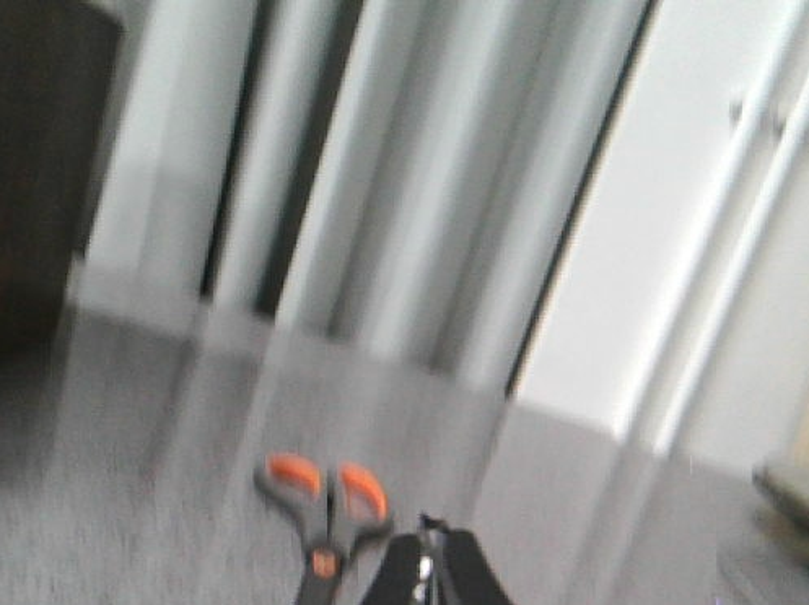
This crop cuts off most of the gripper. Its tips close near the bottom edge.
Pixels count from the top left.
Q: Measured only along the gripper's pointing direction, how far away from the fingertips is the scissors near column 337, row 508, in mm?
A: 275
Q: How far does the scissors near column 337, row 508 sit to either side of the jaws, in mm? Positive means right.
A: -49
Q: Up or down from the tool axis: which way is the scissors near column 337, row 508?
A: down
